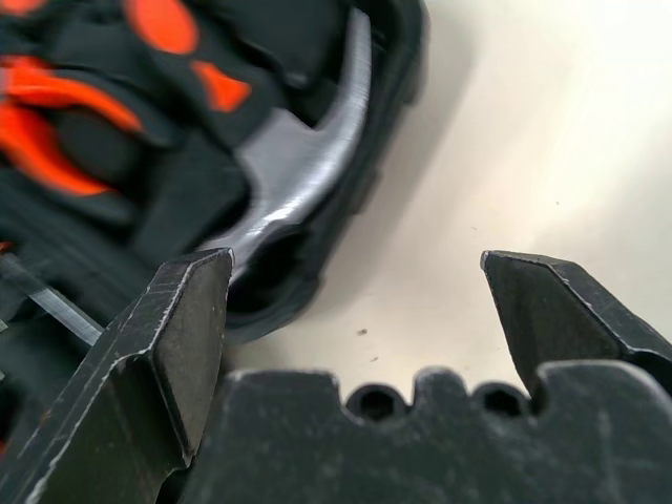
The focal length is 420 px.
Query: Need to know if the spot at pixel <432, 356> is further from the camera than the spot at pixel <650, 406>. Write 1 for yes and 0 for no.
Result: 1
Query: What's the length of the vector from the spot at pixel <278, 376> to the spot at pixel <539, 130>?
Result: Going straight from the spot at pixel <278, 376> to the spot at pixel <539, 130> covers 13.4 centimetres.
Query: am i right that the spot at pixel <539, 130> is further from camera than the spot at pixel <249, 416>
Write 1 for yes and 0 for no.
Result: 1
